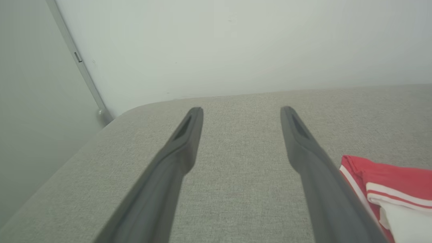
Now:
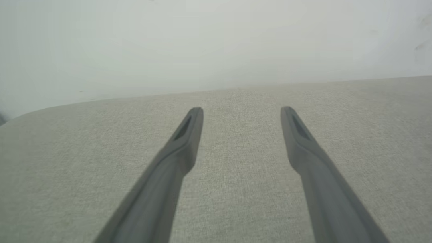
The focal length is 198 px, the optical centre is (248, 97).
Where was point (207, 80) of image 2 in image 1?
[269, 84]
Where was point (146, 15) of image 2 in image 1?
[222, 31]
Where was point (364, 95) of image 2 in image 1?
[426, 96]
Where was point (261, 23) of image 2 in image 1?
[320, 32]
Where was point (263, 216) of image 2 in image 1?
hidden
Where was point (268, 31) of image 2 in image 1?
[327, 39]
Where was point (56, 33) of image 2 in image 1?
[155, 46]
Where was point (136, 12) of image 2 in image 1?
[215, 28]
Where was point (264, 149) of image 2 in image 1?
[331, 136]
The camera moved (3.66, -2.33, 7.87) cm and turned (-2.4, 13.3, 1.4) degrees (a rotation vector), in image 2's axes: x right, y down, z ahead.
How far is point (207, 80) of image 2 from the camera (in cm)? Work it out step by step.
Same point in image 1: (269, 84)
Lens distortion: small
Without the rotation = (269, 84) rotated by (2.4, -13.3, -1.4) degrees = (222, 76)
Disparity in x = 222 - 207 = 15 px
Pixels from centre = 222 - 248 = -26 px
Depth = (focal length · move right - pixels from centre · move ahead) / disparity = (198 · 3.66 - (-26) · 7.87) / 15 = (724.68 - (-204.62)) / 15 = 929.3 / 15 = 62.0 cm
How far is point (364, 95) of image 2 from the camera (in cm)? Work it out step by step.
Same point in image 1: (426, 96)
Lens distortion: too large to triangulate
Depth ≈ 39.6 cm
